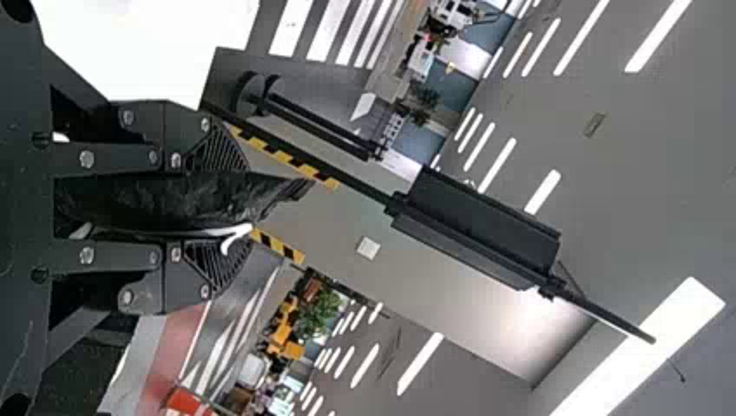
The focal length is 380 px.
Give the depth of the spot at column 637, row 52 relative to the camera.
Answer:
137.9 inches.
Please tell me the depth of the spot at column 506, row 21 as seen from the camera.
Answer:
335.8 inches.
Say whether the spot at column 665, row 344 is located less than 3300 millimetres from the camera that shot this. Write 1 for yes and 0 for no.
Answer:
1
